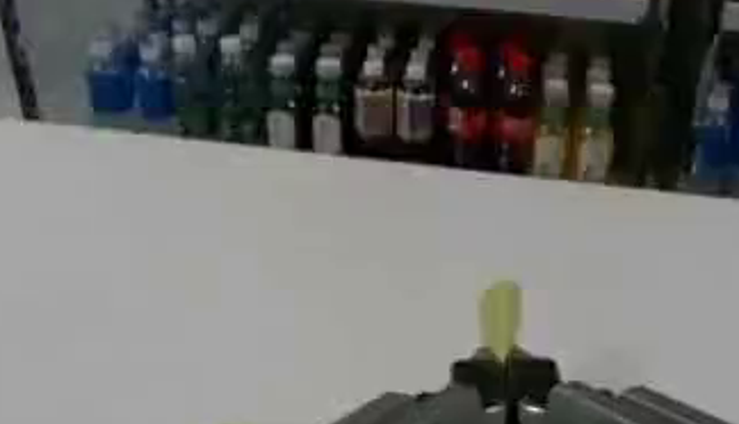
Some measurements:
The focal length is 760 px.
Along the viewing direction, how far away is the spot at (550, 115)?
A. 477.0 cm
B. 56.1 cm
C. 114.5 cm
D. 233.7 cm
C
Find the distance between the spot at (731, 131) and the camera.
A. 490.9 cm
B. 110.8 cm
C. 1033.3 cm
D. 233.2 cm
B
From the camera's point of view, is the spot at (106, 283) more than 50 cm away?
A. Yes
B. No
B
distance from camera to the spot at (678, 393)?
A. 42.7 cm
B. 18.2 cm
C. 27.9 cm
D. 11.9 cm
C
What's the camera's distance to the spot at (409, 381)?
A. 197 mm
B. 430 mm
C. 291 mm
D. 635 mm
C
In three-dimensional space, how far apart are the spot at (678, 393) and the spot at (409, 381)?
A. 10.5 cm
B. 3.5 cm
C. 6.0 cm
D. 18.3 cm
A
